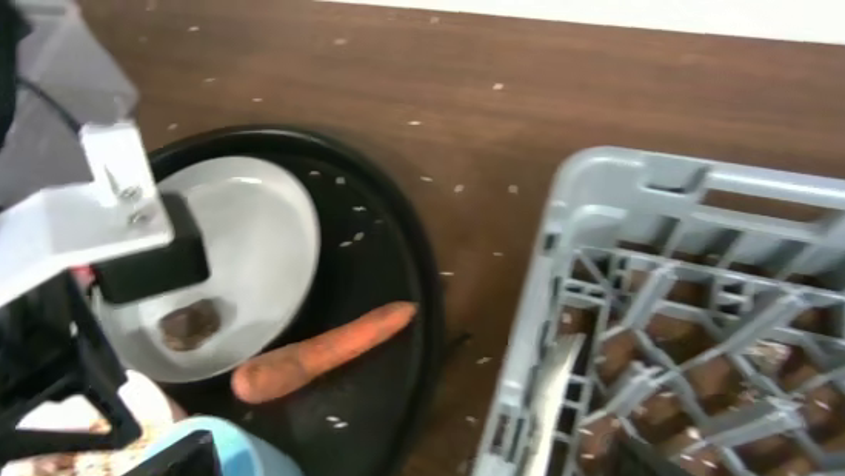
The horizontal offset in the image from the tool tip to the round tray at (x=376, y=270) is 2.3 centimeters to the left.
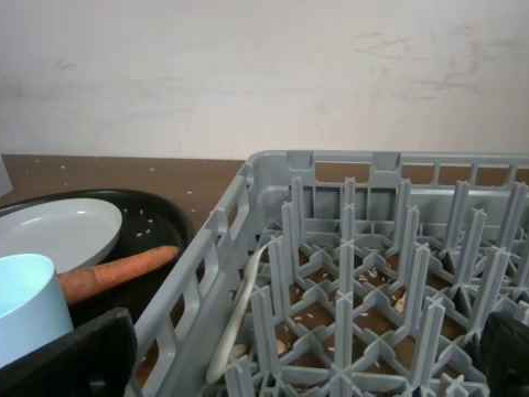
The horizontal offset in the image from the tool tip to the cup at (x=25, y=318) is 18.1 centimeters to the left.
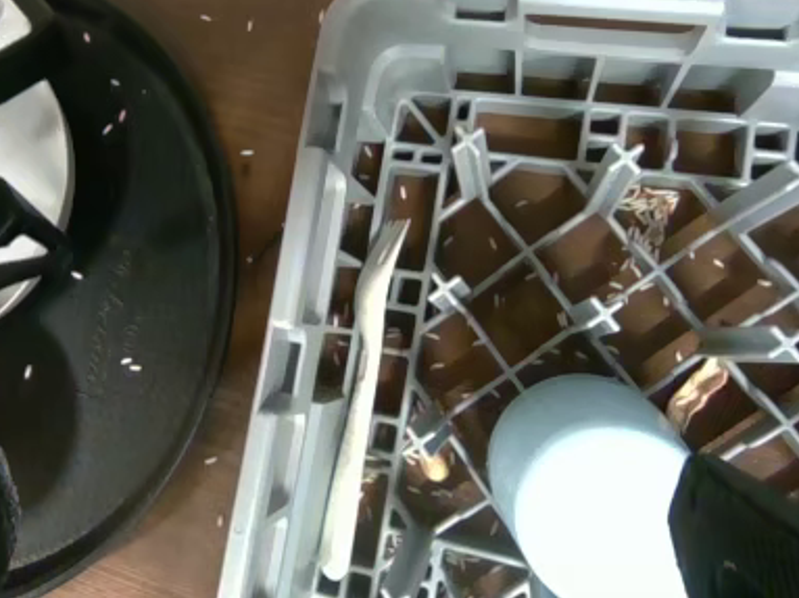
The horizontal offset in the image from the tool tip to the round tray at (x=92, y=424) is 12.9 centimeters to the left.
